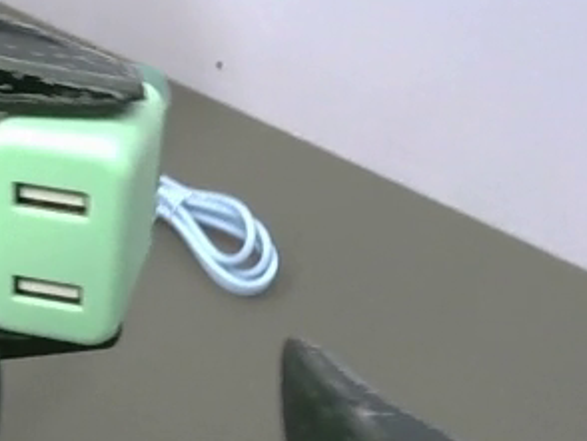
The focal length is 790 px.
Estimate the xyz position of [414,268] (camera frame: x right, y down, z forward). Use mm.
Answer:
(92, 38, 633)

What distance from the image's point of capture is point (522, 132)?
2.117ft

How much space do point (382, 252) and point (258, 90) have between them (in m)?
0.209

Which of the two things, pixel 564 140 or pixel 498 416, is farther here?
pixel 564 140

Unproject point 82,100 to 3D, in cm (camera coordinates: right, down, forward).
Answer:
(-3.5, -2.0, 12.6)

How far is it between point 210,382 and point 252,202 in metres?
0.192

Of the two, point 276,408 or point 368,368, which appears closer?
point 276,408

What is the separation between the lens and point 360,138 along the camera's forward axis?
2.357 ft

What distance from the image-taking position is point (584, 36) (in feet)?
1.932

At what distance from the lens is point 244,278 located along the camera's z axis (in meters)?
0.570

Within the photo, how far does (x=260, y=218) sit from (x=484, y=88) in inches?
7.85

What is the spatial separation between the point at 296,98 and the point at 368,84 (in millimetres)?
73

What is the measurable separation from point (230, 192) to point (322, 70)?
13.8 cm

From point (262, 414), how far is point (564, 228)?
1.024 feet

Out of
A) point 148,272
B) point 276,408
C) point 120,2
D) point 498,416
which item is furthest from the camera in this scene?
point 120,2

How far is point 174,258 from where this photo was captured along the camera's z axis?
1.935 feet

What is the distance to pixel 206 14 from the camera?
73.0 cm

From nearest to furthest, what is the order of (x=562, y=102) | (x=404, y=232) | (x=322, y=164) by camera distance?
(x=562, y=102) → (x=404, y=232) → (x=322, y=164)

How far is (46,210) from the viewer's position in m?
0.125

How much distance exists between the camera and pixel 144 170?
0.132 meters

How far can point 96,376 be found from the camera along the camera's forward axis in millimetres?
494

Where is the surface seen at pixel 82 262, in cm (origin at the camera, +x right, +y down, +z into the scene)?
(-3.6, 0.7, 13.0)
